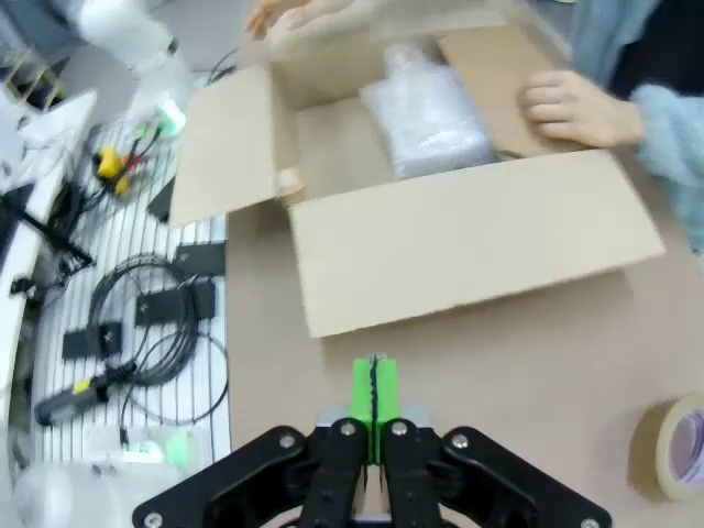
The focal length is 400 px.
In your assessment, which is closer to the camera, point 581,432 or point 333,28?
point 581,432

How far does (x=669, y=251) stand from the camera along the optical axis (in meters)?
0.387

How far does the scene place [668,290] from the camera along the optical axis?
14.48 inches

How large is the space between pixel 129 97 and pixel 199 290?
2.335 metres

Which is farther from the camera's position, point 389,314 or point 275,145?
point 275,145

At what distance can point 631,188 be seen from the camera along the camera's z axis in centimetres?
31.4

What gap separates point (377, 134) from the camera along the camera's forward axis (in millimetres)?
507

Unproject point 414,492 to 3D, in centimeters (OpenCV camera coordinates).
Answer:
(1.4, 4.9, 7.9)

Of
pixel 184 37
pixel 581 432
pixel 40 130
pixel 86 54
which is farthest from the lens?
pixel 86 54

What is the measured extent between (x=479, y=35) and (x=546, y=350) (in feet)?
1.320

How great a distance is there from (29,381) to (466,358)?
80.3 cm

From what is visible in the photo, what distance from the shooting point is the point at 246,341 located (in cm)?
41.0

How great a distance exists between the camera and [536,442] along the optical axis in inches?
12.96

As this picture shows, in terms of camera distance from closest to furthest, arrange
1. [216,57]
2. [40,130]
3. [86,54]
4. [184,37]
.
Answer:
1. [40,130]
2. [216,57]
3. [184,37]
4. [86,54]

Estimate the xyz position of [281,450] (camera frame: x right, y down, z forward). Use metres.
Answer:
(-0.019, 0.046, 0.094)

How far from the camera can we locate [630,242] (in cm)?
29.0

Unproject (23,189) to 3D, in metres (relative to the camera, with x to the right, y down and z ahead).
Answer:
(-0.820, -0.211, 0.715)

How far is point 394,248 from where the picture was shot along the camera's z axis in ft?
1.047

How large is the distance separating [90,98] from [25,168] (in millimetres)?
270

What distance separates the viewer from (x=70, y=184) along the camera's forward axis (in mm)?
703

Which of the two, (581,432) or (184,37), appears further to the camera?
(184,37)

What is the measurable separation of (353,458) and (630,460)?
14.95 inches

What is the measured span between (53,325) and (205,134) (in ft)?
1.766
